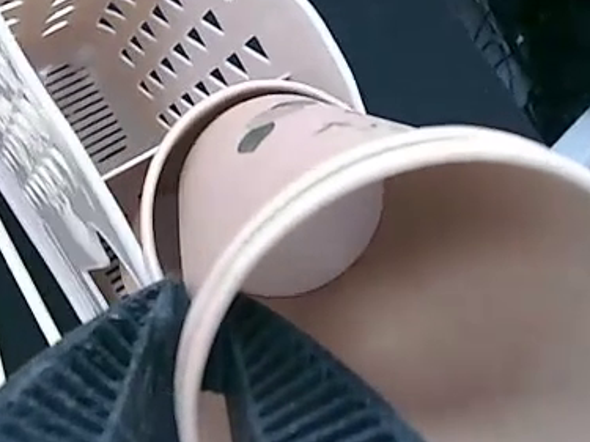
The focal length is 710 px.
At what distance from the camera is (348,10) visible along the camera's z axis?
1.272 ft

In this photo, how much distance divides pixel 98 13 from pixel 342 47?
0.449ft

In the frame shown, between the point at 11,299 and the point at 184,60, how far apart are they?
124 millimetres

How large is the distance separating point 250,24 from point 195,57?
4.5 cm

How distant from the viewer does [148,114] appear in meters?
0.328

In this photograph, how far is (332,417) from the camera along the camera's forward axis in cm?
9.9

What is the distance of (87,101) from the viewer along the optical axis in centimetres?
32.9

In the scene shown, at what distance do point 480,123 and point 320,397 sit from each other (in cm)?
35.0

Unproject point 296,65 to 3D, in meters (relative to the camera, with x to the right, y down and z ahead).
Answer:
(0.001, -0.052, 0.235)

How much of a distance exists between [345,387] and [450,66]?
343 mm

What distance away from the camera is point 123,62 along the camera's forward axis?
32.0cm

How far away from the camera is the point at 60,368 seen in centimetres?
10.2

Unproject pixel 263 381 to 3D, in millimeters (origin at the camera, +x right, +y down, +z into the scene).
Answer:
(-5, 24, 107)

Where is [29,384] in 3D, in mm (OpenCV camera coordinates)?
(-37, 23, 98)

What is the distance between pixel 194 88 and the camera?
0.295m

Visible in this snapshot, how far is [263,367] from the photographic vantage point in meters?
0.109

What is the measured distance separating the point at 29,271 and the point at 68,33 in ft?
0.345

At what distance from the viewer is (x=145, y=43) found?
0.301 meters
